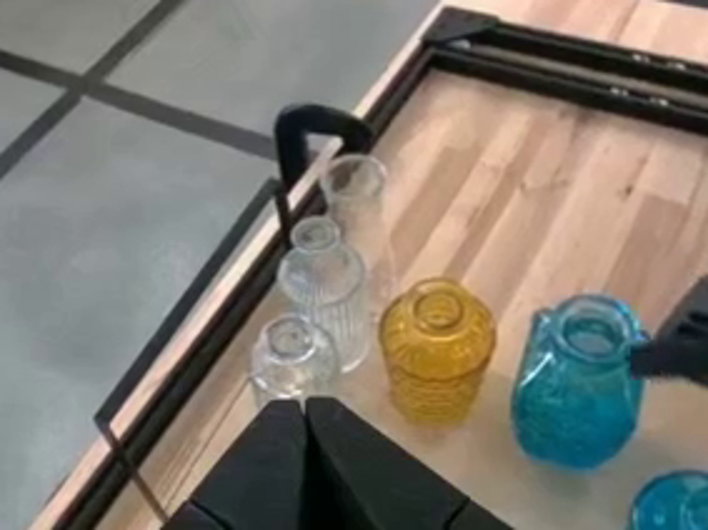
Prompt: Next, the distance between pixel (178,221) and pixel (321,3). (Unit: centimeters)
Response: 93.7

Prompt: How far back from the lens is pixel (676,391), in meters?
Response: 0.627

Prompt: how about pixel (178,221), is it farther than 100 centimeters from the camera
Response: Yes.

